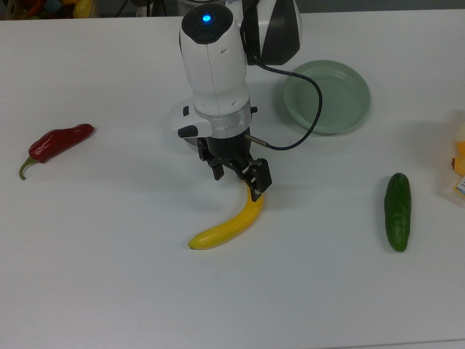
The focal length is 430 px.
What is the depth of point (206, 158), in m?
0.809
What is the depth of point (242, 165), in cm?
73.1
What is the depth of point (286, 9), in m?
0.619
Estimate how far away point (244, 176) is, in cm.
74.6
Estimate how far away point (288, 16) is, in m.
0.621
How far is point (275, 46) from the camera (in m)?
0.635
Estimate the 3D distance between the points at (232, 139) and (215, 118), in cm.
5.8
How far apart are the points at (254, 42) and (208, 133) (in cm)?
15.1
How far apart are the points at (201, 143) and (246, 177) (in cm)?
10.3
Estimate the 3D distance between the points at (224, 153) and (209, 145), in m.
0.031
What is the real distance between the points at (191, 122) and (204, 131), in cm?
2.6
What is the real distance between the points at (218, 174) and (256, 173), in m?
0.138
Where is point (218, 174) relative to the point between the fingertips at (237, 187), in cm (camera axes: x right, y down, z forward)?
-3.6, -2.4, 1.4
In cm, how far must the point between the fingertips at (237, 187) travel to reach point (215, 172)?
5.0
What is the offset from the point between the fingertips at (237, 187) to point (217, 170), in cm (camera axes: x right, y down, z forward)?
-3.8, -3.2, 0.3
